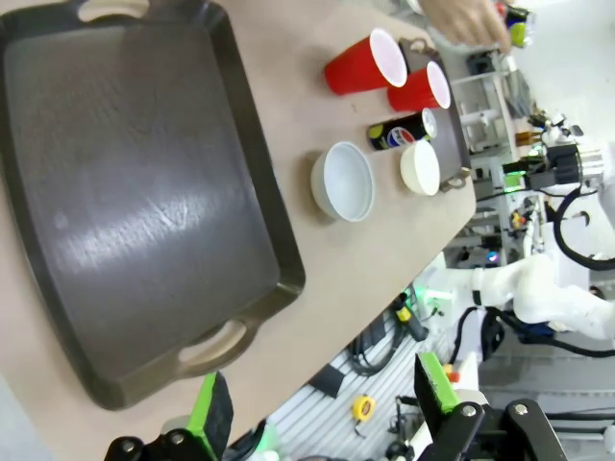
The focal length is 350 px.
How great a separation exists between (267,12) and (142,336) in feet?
1.546

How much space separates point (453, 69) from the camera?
2.897 metres

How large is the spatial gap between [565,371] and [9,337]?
3.981m

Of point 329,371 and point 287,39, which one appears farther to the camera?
point 329,371

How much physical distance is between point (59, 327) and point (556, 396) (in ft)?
12.380

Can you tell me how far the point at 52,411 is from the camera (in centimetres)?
23.3

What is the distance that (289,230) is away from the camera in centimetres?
42.1

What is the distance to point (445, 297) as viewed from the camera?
957mm

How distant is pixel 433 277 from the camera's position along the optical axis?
1.004m

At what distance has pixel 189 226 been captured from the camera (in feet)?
1.182

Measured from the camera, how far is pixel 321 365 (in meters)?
0.488

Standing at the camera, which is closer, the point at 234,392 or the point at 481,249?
the point at 234,392

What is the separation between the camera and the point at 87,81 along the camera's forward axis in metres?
0.272

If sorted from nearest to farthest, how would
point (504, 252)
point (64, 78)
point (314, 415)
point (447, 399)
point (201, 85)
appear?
point (447, 399), point (64, 78), point (201, 85), point (314, 415), point (504, 252)

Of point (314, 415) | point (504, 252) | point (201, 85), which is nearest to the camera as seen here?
point (201, 85)

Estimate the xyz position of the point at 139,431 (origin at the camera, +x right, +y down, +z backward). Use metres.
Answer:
(-0.165, 0.200, -0.294)

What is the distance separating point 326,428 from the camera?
0.693 m

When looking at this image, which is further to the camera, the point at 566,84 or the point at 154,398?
the point at 566,84

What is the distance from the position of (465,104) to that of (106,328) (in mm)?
3397

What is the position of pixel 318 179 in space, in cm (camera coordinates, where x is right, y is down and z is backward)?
(2.5, -8.1, -47.1)

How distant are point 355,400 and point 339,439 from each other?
0.340 feet

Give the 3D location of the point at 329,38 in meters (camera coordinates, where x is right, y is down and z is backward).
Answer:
(0.051, -0.348, -0.541)

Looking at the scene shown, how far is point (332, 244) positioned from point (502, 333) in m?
2.526
